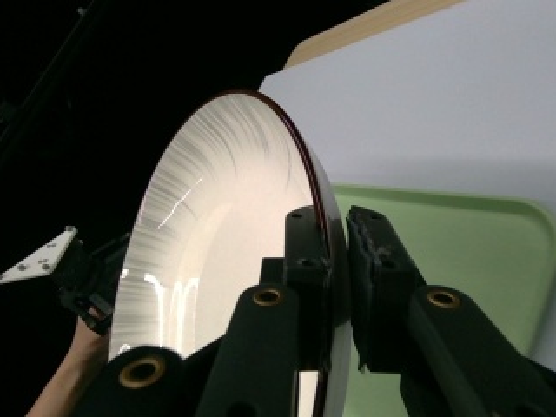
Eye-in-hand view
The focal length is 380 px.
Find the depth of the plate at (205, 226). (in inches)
8.0 in
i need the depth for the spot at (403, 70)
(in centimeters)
39.8 cm
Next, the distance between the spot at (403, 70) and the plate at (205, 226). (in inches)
12.0 in
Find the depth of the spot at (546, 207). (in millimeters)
225 mm
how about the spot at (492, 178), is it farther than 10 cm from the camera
yes
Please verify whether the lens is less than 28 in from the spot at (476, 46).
yes
